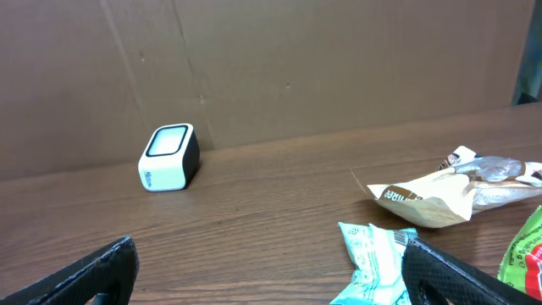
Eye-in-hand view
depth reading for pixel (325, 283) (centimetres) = 28
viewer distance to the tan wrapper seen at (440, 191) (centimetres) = 28
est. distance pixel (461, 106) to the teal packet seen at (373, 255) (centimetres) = 50
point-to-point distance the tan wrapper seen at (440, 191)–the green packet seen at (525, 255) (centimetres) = 9
